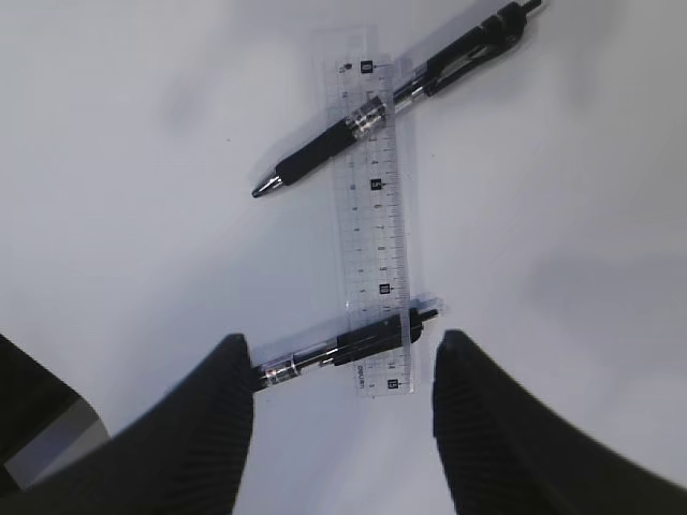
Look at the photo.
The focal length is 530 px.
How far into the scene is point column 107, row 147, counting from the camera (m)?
Somewhere near 0.247 meters.
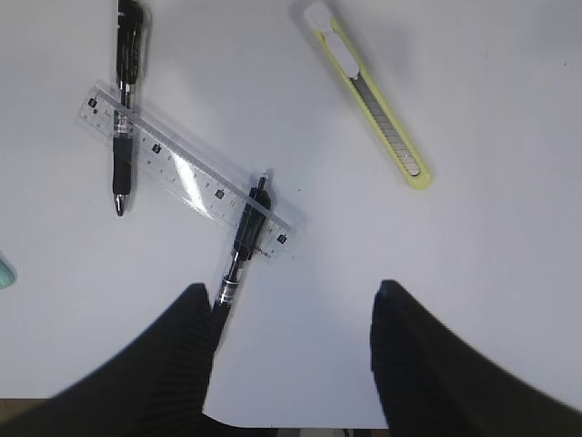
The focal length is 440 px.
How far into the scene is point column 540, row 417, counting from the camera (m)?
Somewhere near 0.062 meters.
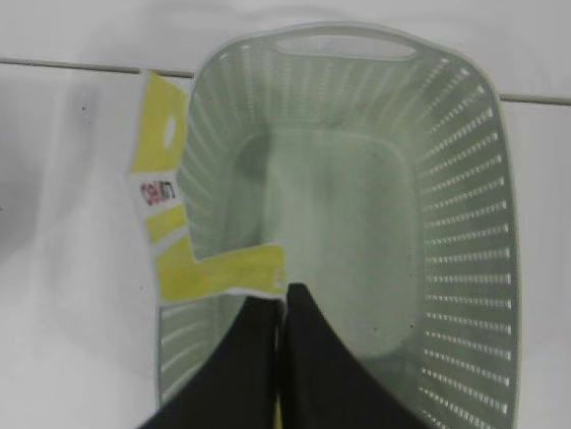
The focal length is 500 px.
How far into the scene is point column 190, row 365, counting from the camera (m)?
Somewhere near 0.258 meters.
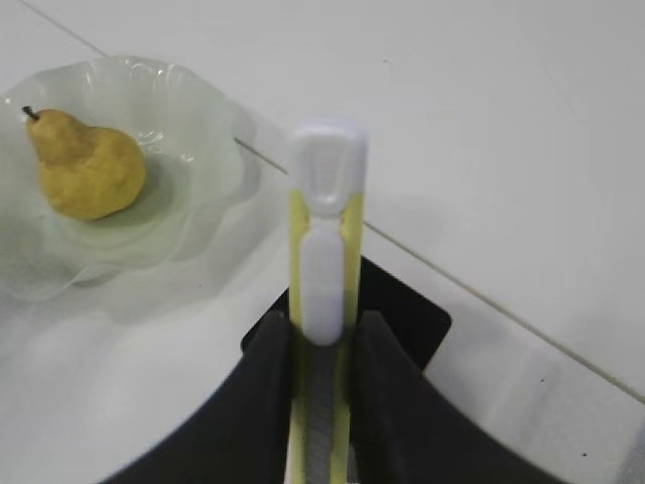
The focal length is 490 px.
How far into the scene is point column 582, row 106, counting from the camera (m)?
Somewhere near 0.459 meters.
